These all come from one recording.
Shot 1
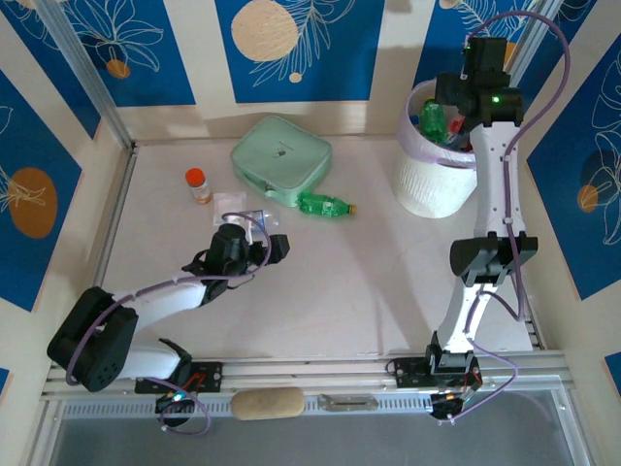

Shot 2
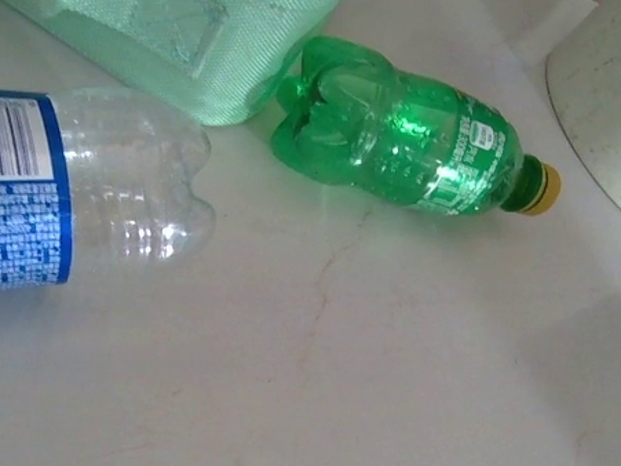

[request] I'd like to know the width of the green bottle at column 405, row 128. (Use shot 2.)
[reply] 0.056 meters
